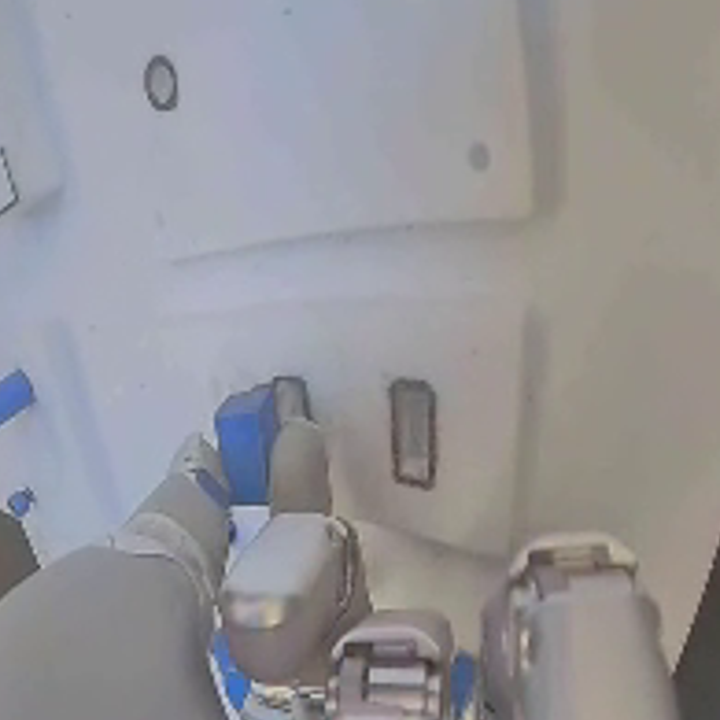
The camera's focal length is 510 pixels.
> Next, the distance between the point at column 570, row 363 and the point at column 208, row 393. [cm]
About 10.8 cm
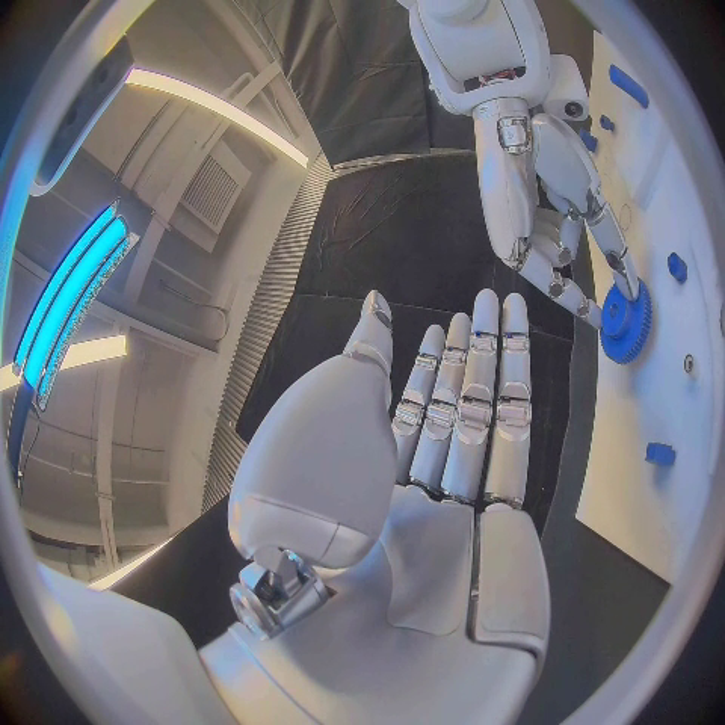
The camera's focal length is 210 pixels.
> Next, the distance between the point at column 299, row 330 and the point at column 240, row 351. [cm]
About 62.2 cm
